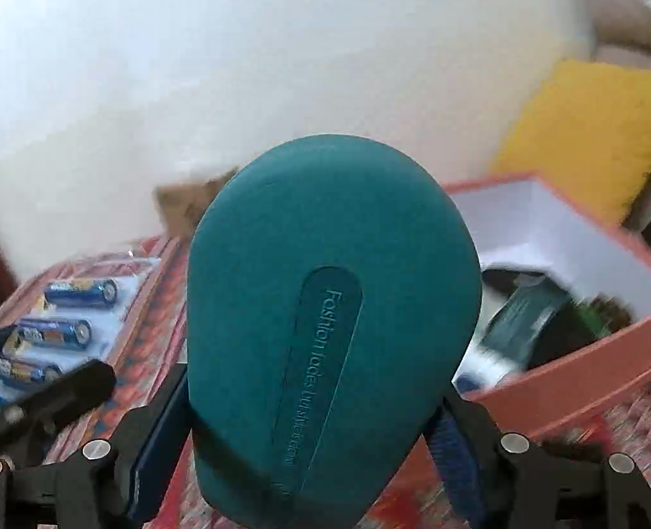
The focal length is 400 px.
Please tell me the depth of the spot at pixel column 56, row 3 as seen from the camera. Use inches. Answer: 23.5 inches
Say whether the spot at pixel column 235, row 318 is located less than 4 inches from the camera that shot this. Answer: yes
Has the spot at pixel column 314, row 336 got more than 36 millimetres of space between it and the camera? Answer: yes
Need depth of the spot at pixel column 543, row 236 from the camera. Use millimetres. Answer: 530 millimetres
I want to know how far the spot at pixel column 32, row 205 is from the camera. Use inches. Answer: 34.3 inches
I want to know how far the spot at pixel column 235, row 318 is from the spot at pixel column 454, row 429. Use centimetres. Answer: 5.6 centimetres
